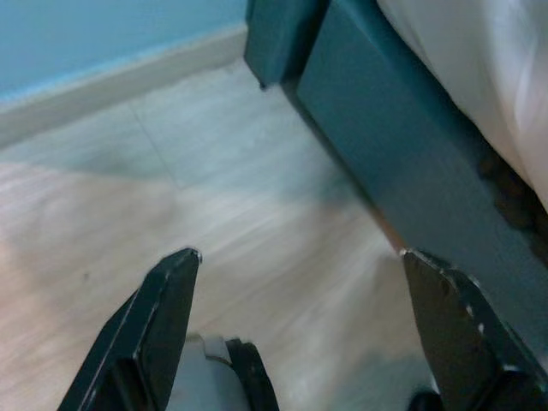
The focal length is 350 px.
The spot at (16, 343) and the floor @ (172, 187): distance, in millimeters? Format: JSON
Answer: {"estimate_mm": 265}
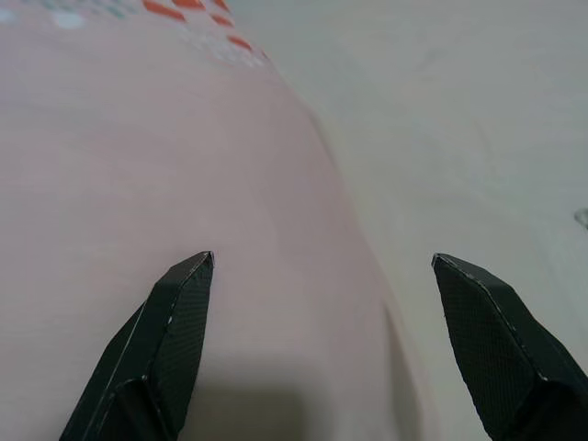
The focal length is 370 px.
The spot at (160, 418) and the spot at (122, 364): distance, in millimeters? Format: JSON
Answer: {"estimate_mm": 14}
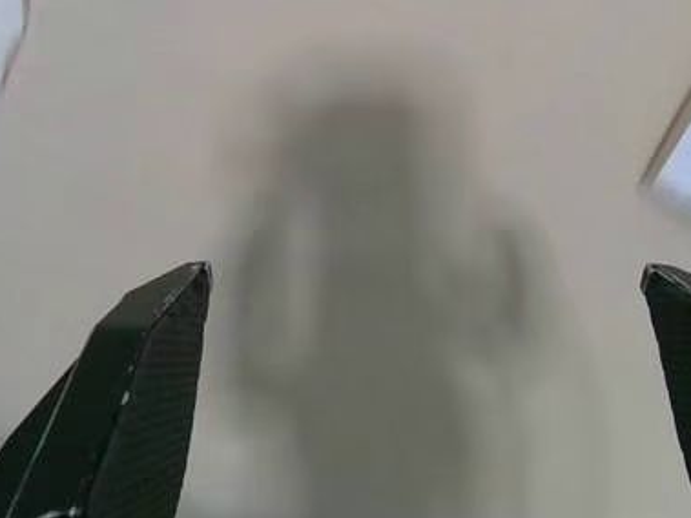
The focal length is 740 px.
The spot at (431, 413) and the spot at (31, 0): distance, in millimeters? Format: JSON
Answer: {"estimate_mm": 197}
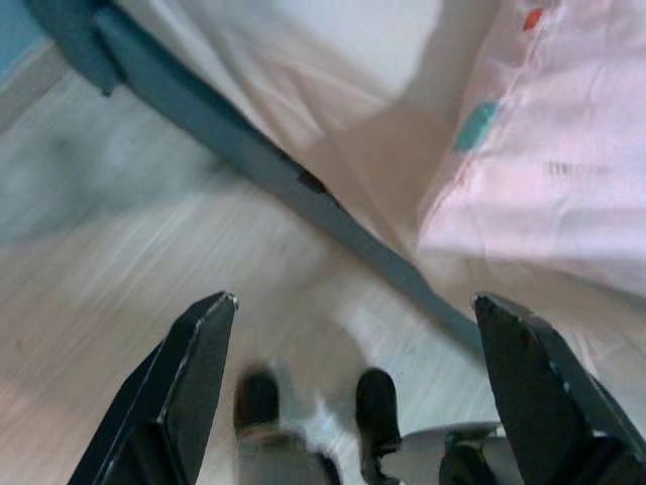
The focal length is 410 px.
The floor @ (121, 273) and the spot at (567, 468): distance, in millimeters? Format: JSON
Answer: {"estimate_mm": 676}
